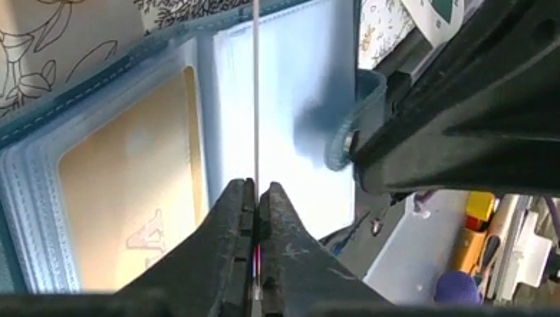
Question: Find the distance between pixel column 474, row 55 and the camera. Give it in centimetres.
Answer: 20.4 cm.

Question: what is distance of pixel column 276, row 129 to the camera
Give it in centimetres.
Answer: 20.0 cm.

Question: Where along the depth axis is pixel column 532, row 192, counting from the camera? Give it in centimetres.
Answer: 21.8 cm.

